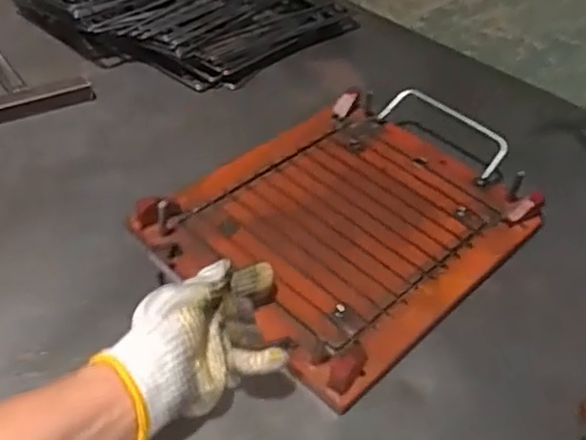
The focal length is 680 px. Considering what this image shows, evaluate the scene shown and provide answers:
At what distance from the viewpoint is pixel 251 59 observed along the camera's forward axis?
2.584ft

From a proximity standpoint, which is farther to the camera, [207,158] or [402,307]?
[207,158]

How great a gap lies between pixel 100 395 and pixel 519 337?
0.332 metres

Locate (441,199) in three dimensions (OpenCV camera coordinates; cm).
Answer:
(14.0, -1.9, 65.8)

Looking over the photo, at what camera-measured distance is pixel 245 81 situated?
0.778m

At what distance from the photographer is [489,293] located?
1.911 feet

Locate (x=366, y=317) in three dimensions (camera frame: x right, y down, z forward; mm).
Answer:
(58, 78, 544)

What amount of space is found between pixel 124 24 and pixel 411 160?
1.148 ft

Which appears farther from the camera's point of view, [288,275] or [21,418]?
[288,275]

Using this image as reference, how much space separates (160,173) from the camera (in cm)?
65.6

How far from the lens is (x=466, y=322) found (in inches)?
22.05

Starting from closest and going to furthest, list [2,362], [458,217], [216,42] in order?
1. [2,362]
2. [458,217]
3. [216,42]

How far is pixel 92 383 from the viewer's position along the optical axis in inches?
15.82

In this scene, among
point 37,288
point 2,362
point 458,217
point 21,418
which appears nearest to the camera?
point 21,418

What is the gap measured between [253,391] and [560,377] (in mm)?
234

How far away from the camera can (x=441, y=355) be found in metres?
0.532

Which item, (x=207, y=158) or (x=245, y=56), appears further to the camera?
(x=245, y=56)

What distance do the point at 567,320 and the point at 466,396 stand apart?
4.71 inches

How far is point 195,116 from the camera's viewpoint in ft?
2.399

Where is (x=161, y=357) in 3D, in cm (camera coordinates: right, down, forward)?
(-8.2, 8.6, 42.1)

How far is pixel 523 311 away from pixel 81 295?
1.184ft

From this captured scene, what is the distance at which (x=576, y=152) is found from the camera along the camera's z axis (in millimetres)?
759

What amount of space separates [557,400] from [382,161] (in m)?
0.281
